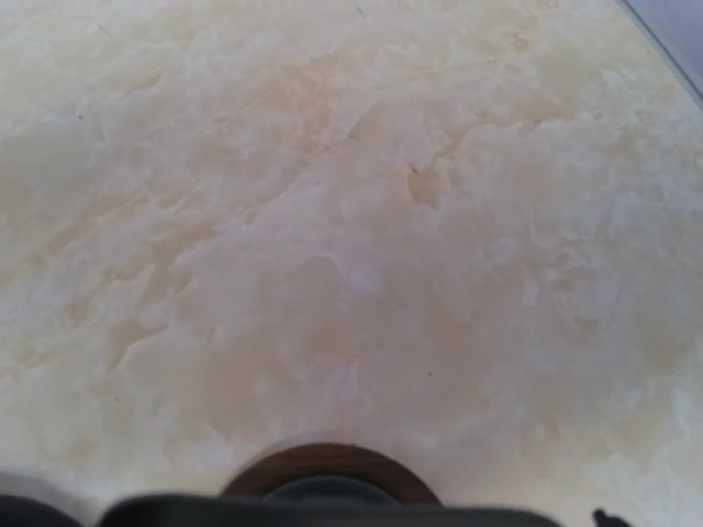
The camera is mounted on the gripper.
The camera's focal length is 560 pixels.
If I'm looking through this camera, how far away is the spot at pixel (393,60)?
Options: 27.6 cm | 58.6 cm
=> 27.6 cm
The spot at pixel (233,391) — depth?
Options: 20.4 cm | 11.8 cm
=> 20.4 cm
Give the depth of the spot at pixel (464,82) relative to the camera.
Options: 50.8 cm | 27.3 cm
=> 27.3 cm
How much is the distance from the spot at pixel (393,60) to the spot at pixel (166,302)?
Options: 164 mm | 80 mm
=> 164 mm
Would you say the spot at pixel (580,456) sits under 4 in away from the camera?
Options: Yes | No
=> No
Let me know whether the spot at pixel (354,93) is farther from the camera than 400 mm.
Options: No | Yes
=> No
